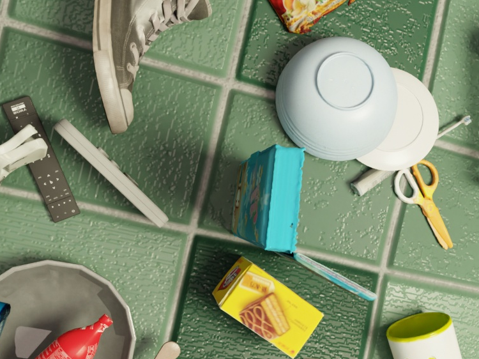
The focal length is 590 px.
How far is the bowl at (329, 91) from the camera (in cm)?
68.2
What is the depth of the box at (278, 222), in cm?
60.6
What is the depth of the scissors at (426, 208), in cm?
76.2
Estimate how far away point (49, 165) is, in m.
0.65
